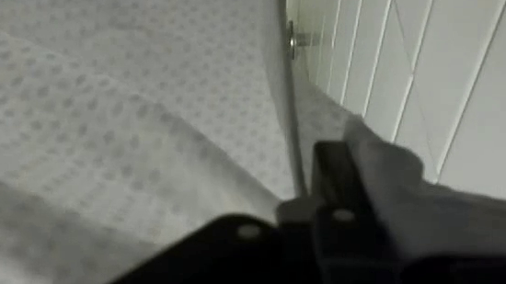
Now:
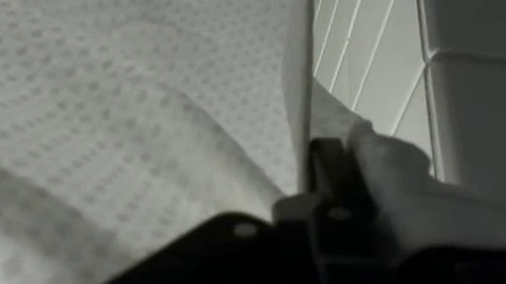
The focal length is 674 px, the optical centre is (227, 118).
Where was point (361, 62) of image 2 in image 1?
[413, 10]
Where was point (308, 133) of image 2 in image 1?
moved
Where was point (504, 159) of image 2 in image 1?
out of view
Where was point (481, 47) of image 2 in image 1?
out of view
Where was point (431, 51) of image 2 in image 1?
out of view
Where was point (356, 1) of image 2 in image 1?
out of view
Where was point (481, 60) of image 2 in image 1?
out of view
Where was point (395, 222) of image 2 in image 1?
on the gripper
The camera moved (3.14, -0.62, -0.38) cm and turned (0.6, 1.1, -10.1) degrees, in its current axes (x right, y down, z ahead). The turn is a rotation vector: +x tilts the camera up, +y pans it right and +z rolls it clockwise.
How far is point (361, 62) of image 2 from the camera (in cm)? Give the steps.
Same point in image 1: (413, 10)
Lens distortion: small
Corrected for the turn = (413, 10) rotated by (-0.6, -1.1, 10.1) degrees = (414, 51)
Shift in x = 414 - 361 = 53 px
Pixels from centre = 414 - 227 = 187 px
Depth = (focal length * move right - pixels from centre * move ahead) / shift = (674 * 3.14 - 187 * (-0.38)) / 53 = (2116.36 - (-71.06)) / 53 = 2187.42 / 53 = 41.3 cm
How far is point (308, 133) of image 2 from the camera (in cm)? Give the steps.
Same point in image 1: it moved, so can't triangulate
Estimated depth ~ 17.3 cm
